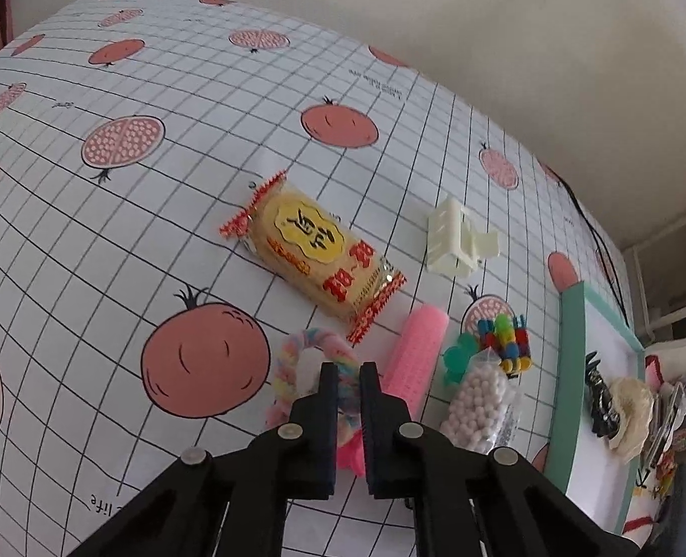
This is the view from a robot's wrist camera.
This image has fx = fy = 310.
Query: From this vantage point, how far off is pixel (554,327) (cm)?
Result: 25.3cm
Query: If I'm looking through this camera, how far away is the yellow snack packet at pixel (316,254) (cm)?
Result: 16.2cm
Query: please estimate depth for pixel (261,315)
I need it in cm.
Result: 16.6cm
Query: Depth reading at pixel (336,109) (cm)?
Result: 25.6cm
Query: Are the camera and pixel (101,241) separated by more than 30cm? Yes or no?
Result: No
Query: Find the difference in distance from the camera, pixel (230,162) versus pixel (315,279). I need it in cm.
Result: 3.6cm
